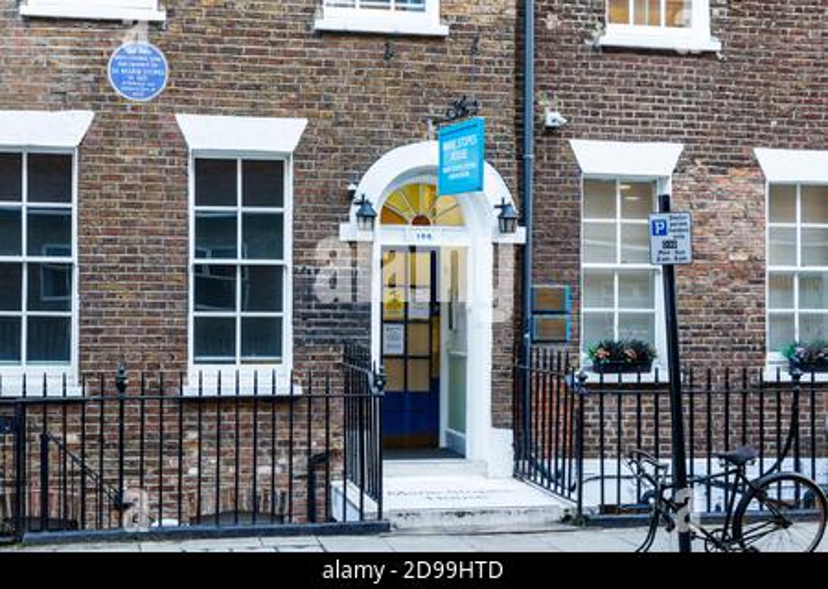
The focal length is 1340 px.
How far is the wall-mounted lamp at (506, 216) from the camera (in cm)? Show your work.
Edge pixels: (503, 198), (508, 234)
True size ≈ 33.7 cm
Apparent size = √((508 - 503)² + (234 - 198)²) = 36 px
Distance from the camera = focal length · true size / apparent size = 1340 · 33.7 / 36 = 1254.4 cm
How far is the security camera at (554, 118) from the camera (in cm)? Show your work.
Edge pixels: (543, 120), (568, 120)
True size ≈ 24.2 cm
Apparent size = 568 - 543 = 25 px
Distance from the camera = focal length · true size / apparent size = 1340 · 24.2 / 25 = 1297.1 cm
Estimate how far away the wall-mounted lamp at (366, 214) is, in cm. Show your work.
Edge pixels: (362, 195), (370, 230)
True size ≈ 33.3 cm
Apparent size = √((370 - 362)² + (230 - 195)²) = 36 px
Distance from the camera = focal length · true size / apparent size = 1340 · 33.3 / 36 = 1239.5 cm
